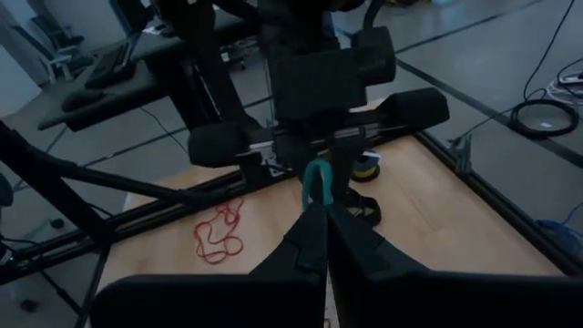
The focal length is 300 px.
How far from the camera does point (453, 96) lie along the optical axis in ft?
6.683

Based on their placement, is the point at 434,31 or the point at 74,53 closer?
the point at 434,31

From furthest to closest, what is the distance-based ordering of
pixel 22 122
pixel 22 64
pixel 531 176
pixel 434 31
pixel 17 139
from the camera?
1. pixel 22 64
2. pixel 22 122
3. pixel 434 31
4. pixel 531 176
5. pixel 17 139

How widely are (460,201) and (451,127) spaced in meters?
1.483

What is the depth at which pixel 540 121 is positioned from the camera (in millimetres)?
1605

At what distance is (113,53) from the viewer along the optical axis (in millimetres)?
1190

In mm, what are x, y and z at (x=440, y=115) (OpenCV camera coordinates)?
(105, -35, 210)

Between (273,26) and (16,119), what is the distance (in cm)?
505.5

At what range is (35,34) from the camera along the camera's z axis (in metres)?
4.218

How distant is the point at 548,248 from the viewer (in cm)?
39.9

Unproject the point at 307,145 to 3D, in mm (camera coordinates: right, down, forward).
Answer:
(10, -14, 217)

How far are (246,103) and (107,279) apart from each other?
238.4 centimetres

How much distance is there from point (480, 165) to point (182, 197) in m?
1.473

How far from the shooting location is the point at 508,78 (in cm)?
200.6

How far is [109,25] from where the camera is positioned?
14.928ft

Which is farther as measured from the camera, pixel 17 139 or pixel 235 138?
pixel 17 139

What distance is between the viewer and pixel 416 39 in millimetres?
2943

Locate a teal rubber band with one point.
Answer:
(314, 178)
